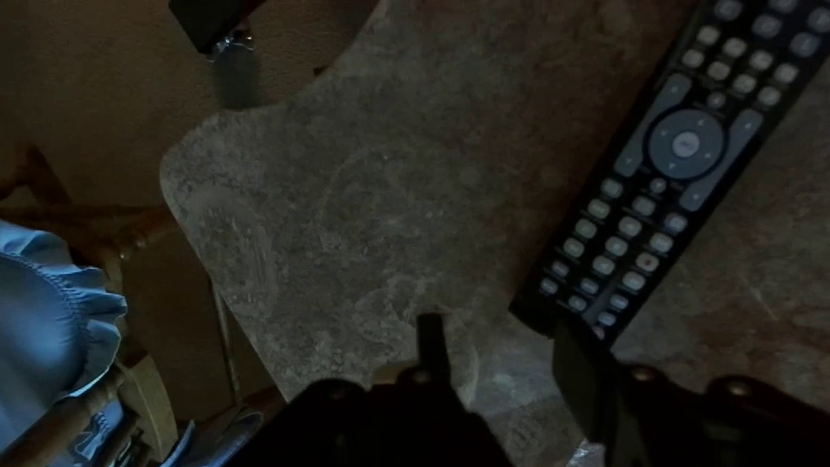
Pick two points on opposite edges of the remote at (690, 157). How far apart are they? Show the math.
True size ≈ 4.7 cm
Opposite edges: (630, 112), (731, 188)
Size in pixels = √((731 − 630)² + (188 − 112)²) = 126 px
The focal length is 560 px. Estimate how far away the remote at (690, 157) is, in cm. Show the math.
Depth = focal length × true size ÷ size in pixels = 560 × 4.7 ÷ 126 = 20.9 cm
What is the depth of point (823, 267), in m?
0.235
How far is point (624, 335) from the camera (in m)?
0.270
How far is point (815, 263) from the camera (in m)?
0.236
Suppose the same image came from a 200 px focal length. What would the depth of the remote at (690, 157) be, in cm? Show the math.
Depth = focal length × true size ÷ size in pixels = 200 × 4.7 ÷ 126 = 7.5 cm
